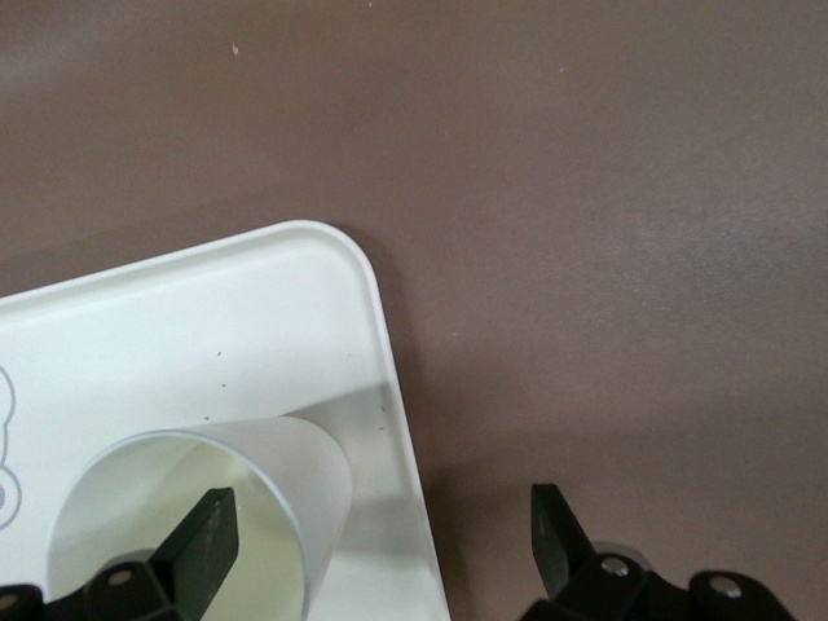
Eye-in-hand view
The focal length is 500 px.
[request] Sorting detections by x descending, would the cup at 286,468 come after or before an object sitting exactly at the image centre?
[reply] After.
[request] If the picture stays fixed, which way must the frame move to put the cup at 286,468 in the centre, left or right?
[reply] Left.
